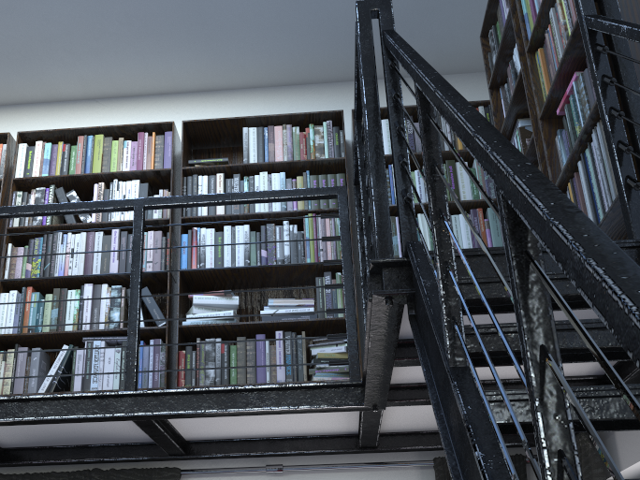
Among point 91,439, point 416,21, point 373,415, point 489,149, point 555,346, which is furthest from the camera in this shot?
point 416,21

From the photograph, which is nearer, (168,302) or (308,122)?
(168,302)

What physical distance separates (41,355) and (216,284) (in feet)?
3.00

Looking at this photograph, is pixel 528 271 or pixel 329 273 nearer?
pixel 528 271

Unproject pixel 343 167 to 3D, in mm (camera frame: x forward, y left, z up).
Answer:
(4314, -122, 379)

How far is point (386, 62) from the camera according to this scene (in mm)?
2322

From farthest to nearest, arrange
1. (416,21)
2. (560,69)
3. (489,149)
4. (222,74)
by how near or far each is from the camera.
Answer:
(222,74), (416,21), (560,69), (489,149)

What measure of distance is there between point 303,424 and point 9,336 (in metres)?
1.48

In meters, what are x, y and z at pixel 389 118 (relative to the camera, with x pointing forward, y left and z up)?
(2.25, -0.19, 0.33)

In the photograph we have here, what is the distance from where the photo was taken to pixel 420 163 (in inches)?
170

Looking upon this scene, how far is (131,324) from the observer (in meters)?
3.22

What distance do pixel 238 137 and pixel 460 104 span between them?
3.37 m

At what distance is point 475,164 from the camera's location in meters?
4.22

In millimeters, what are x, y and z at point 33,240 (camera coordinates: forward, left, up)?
(4118, 1452, 0)

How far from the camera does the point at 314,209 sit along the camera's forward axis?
4.12 m

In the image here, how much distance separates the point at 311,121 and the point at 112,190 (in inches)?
43.6

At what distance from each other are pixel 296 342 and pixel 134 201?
1014 millimetres

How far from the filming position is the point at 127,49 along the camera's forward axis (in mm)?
4390

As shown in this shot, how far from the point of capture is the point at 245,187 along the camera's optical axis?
4.21 meters

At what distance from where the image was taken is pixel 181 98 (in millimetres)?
4770

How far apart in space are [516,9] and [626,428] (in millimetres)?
2152

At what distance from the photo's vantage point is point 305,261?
403 cm

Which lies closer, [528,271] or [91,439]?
[528,271]
